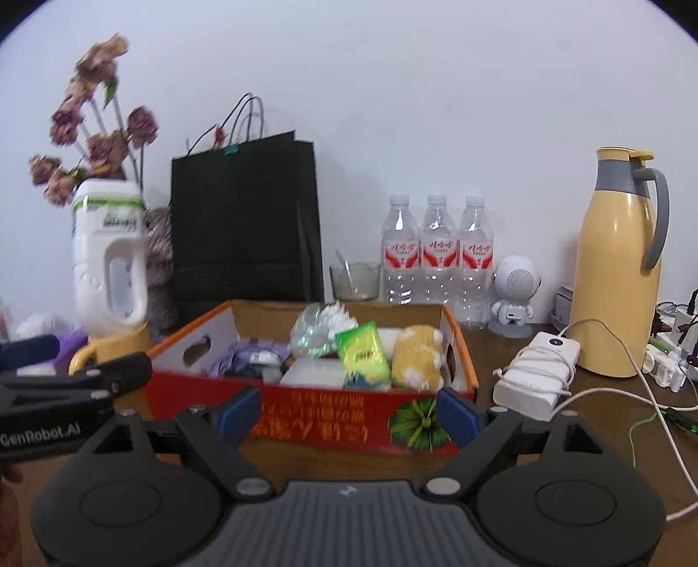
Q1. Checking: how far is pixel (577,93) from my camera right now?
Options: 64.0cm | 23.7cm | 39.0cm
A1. 39.0cm

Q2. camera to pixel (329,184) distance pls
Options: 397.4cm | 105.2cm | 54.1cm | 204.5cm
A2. 54.1cm

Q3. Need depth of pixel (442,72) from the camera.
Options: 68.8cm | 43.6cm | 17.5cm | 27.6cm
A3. 43.6cm

